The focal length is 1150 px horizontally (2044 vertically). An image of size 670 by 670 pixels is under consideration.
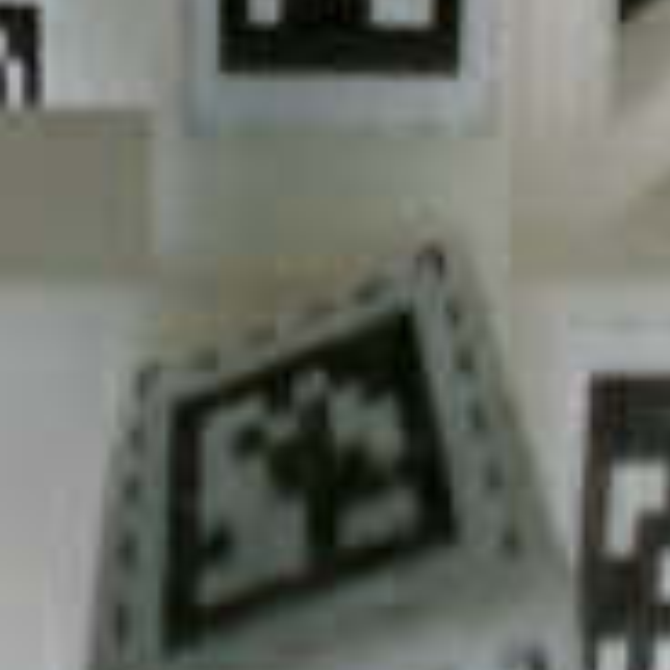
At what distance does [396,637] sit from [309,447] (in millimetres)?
15

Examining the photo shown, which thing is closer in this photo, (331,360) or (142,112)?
(331,360)

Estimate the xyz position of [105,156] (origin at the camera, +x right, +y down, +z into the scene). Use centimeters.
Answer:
(-2.2, -0.9, 10.7)

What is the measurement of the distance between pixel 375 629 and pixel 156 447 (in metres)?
0.02

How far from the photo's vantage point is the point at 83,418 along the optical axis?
0.10 metres

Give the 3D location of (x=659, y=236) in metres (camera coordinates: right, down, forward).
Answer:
(0.028, -0.005, 0.105)

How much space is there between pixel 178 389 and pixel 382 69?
0.87 inches

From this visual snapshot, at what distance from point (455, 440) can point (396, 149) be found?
0.79 inches

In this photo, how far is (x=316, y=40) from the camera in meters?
0.09

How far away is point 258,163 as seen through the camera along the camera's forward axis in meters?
0.09

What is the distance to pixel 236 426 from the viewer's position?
0.09m

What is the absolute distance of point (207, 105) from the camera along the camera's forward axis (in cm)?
9.2

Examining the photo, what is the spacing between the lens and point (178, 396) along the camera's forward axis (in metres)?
0.09

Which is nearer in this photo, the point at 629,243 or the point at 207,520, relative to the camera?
the point at 207,520

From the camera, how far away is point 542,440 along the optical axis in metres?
0.10

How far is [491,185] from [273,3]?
0.02 metres

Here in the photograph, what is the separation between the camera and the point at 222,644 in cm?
7.3

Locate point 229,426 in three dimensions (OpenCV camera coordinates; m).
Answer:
(-0.008, 0.004, 0.087)

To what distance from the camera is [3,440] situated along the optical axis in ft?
0.31

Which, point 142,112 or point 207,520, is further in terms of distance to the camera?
point 142,112

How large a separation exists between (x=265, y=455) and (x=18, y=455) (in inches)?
0.97
